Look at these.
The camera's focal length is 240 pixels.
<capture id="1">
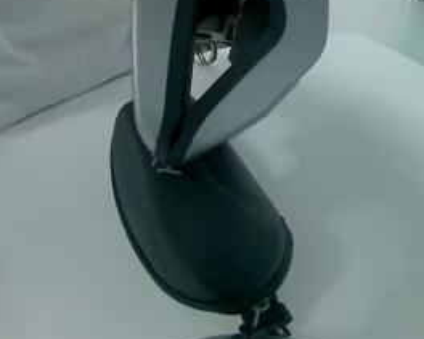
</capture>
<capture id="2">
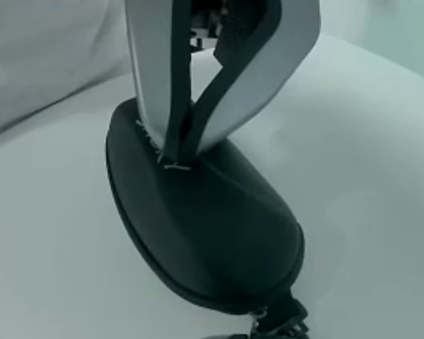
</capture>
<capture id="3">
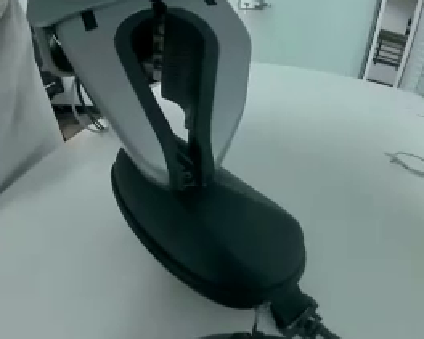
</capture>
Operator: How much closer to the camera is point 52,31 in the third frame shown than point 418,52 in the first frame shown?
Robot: 97.5 centimetres
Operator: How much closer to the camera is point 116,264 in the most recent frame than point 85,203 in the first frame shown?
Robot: 2.6 centimetres
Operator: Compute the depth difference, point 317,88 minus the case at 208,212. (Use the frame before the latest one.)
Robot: 22.3 centimetres
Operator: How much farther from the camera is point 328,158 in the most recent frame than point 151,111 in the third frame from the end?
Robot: 15.2 centimetres
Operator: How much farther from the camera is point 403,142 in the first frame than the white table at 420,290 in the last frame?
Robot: 12.2 centimetres
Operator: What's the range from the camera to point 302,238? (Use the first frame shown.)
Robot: 15.3 centimetres
